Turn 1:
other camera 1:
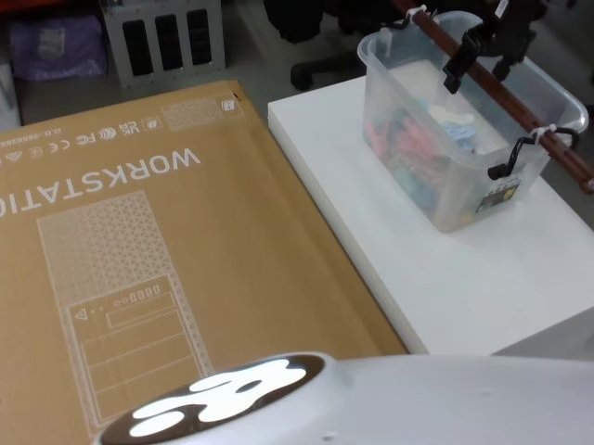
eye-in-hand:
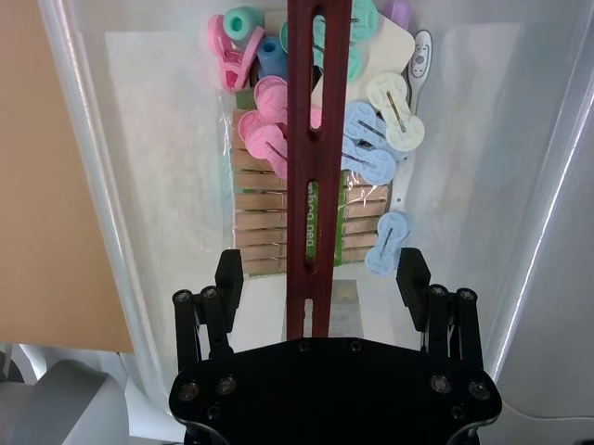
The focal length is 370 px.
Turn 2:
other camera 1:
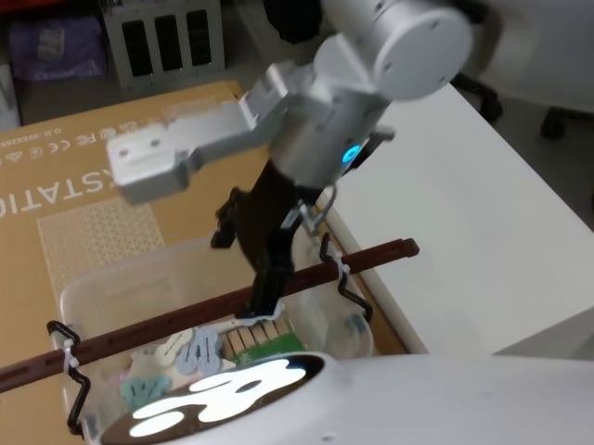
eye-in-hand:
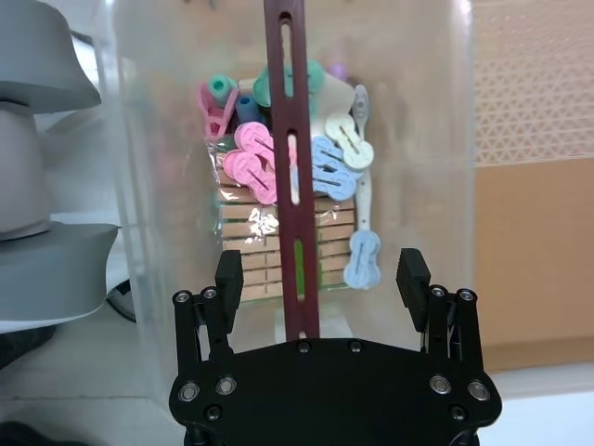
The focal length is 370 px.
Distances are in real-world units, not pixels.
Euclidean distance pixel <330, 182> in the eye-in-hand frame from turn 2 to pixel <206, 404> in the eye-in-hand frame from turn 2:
8.5 inches.
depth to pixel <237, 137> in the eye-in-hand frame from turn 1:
10.6 inches.
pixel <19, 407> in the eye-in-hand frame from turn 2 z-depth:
37.2 inches.
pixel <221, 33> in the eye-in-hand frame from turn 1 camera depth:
9.7 inches.
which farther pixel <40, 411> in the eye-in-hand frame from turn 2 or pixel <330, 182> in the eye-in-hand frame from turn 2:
Pixel <40, 411> in the eye-in-hand frame from turn 2.
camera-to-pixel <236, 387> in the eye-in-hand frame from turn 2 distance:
4.3 inches.
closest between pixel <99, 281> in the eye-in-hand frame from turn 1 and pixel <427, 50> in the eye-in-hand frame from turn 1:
Pixel <427, 50> in the eye-in-hand frame from turn 1.
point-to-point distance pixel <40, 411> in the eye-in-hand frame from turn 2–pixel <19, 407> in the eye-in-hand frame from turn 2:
2.2 inches.
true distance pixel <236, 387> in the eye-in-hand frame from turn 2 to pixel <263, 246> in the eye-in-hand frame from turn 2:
8.1 inches.
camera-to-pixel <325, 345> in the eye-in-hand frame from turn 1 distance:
4.8 inches.
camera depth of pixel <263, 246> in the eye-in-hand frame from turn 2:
12.3 inches.
